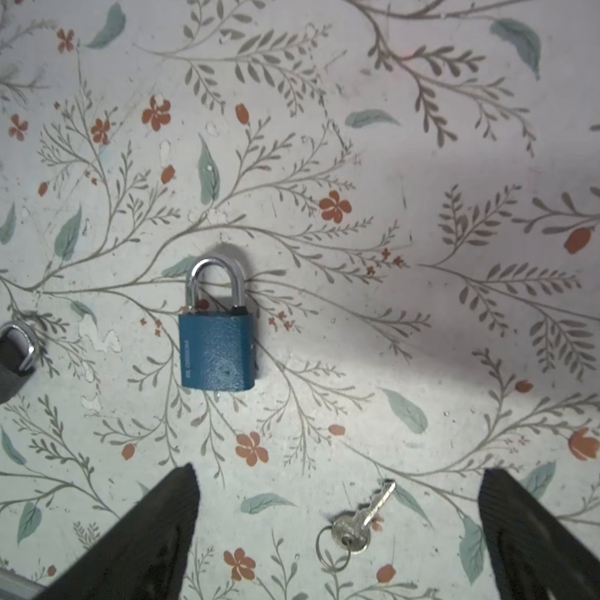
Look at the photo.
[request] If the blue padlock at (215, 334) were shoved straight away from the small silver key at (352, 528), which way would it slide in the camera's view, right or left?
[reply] left
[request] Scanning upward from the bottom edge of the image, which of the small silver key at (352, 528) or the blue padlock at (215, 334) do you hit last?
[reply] the blue padlock
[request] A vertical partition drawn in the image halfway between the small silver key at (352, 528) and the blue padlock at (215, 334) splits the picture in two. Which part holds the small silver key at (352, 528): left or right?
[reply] right
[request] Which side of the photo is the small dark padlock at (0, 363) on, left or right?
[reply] left
